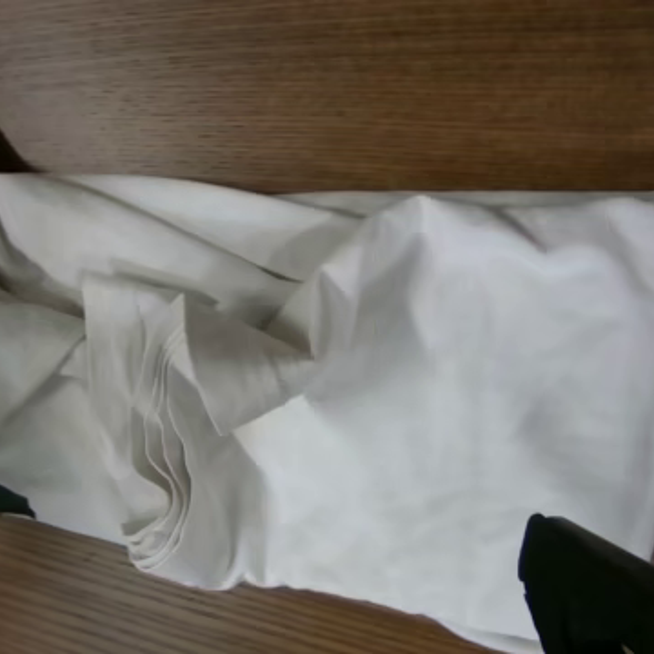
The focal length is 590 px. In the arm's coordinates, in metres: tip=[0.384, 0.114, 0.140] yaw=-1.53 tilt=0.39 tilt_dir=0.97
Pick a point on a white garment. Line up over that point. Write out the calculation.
White garment: pixel (286, 387)
Going straight down, the gripper lands at: (362, 355)
Offset right in the picture ≈ -0.023 m
Offset up in the picture ≈ -0.009 m
Picture right, in the arm's axes = (cos(yaw), sin(yaw)) = (cos(-1.53), sin(-1.53)) = (0.041, -0.999)
Picture up, in the arm's axes = (-sin(yaw), cos(yaw)) = (0.999, 0.041)
Move = offset right × picture right + offset up × picture up = -0.023 × (0.041, -0.999) + (-0.009) × (0.999, 0.041) = (-0.010, 0.023) m
Goal = tip + move = (0.384, 0.114) + (-0.010, 0.023) = (0.374, 0.137) m
Distance to move = √((-0.010)² + 0.023²) = 0.025 m
Lined up before moving (within 0.02 m)? 0.025 ≥ 0.02, so no
